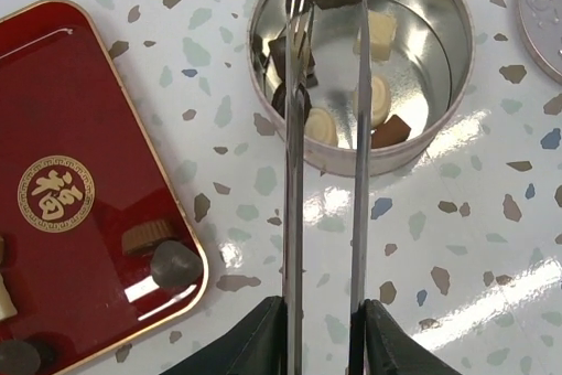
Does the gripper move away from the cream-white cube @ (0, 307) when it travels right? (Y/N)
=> Y
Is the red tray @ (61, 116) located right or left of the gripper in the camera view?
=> left
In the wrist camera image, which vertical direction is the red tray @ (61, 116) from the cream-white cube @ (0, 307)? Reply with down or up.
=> up
